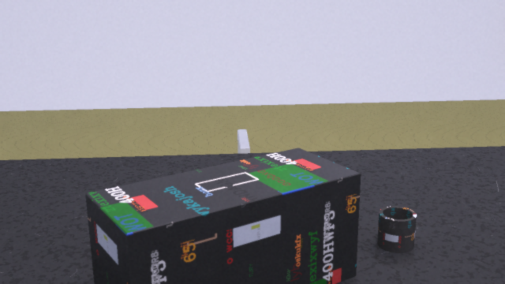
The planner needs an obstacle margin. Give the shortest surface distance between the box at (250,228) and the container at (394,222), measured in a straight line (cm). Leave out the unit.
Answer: 6.6
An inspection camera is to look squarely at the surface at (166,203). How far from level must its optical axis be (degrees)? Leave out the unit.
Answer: 90
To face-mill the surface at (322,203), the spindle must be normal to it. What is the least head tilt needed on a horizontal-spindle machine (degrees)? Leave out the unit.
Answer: 0
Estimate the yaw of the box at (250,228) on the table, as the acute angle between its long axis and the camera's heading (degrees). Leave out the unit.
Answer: 57
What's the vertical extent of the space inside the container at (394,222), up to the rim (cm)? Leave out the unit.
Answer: 3.3
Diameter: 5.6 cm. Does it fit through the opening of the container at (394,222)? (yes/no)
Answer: no
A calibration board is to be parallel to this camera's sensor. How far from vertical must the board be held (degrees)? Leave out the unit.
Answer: 17
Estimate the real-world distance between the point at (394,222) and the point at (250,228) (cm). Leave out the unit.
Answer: 20.8
